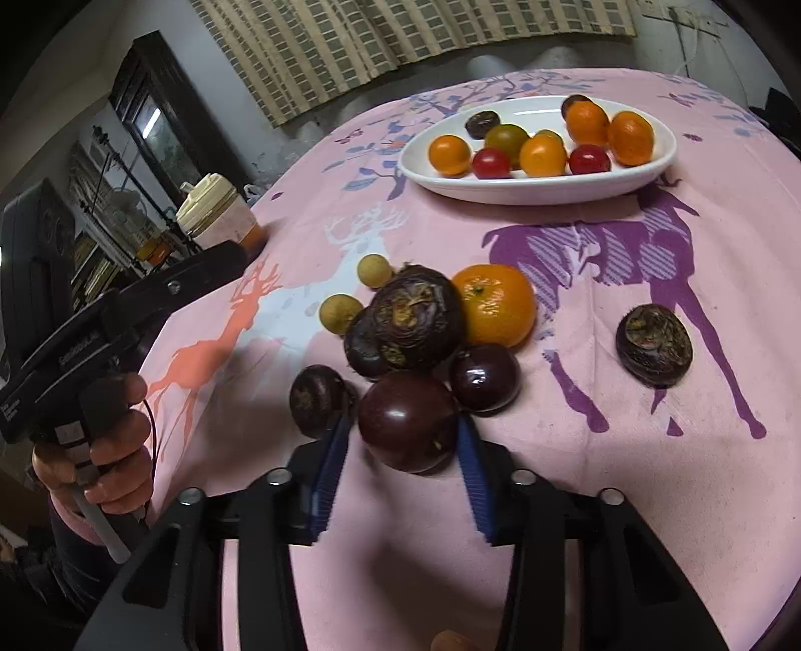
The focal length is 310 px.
Q1. Which one is more in the foreground, the orange at (499, 301) or the white oval plate?
A1. The orange is closer to the camera.

Q2. 0.069m wide hole, the dark brown fruit at (407, 412) pass or not
Reply YES or NO.
A2. YES

